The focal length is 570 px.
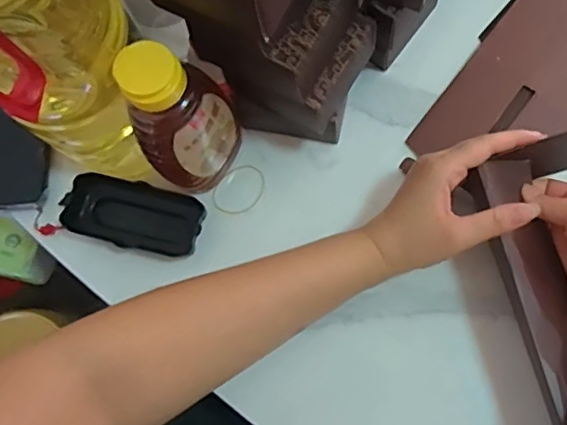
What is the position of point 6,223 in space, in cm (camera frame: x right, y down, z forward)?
(-27.2, 1.1, 61.3)

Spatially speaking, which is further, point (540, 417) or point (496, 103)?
point (496, 103)

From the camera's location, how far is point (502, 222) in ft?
1.245

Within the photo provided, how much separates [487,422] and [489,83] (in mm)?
286

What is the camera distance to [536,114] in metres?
0.463

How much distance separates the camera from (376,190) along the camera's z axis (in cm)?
48.3

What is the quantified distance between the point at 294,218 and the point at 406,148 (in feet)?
0.378

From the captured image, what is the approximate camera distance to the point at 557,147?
44.6cm

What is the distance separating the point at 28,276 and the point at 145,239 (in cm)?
20.6

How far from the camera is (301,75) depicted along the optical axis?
0.383 metres

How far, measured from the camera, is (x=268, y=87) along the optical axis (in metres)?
0.432

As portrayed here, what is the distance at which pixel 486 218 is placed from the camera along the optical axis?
0.381 m

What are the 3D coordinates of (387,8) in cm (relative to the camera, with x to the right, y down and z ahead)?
(8.1, -15.5, 42.5)

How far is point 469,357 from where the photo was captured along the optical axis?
0.438 metres

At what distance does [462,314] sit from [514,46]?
245 mm

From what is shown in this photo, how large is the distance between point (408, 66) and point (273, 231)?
7.61 inches

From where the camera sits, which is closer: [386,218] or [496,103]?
[386,218]

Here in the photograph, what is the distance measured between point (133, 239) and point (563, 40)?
16.18 inches

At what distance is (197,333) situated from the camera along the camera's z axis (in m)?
0.376

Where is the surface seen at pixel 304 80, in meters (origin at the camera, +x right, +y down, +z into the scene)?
(0.017, -0.090, 0.391)
